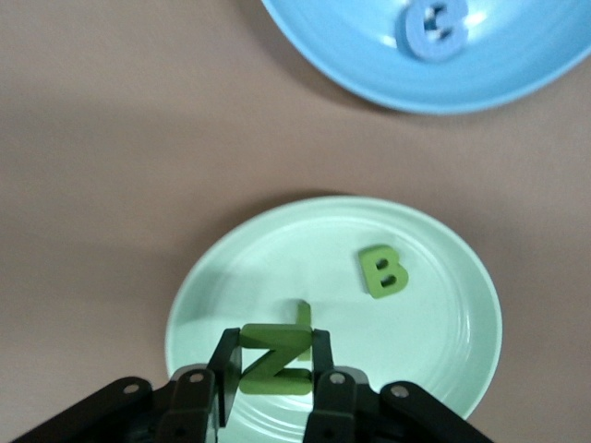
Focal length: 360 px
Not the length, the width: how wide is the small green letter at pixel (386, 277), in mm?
22 mm
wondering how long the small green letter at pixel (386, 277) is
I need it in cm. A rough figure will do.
3 cm
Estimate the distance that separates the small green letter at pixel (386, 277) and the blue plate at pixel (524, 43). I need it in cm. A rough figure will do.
14 cm
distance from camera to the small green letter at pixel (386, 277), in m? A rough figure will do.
0.22 m
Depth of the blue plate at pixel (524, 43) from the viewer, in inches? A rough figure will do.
7 in
